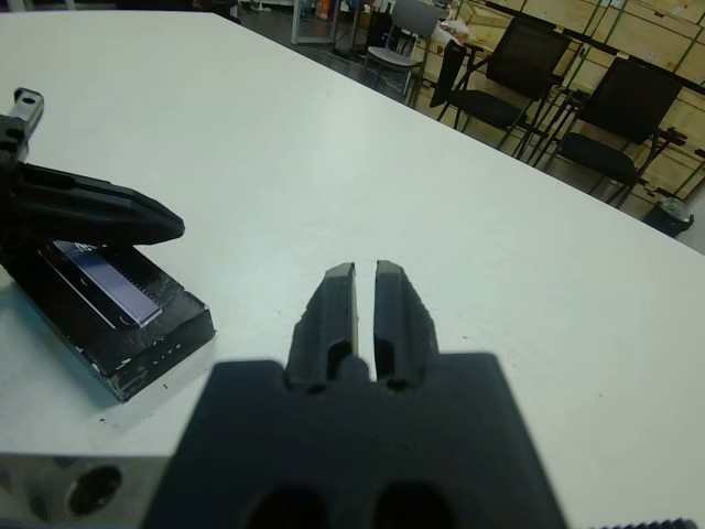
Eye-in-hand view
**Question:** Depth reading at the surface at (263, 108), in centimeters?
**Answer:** 43.9 centimeters

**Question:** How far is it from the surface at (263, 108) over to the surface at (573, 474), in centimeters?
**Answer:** 49.7 centimeters

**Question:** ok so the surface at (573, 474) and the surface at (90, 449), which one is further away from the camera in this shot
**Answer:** the surface at (573, 474)

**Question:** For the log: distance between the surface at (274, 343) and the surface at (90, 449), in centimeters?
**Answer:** 9.5 centimeters

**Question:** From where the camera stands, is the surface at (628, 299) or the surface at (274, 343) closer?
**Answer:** the surface at (274, 343)

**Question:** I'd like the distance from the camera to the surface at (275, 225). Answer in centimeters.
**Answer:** 27.6 centimeters

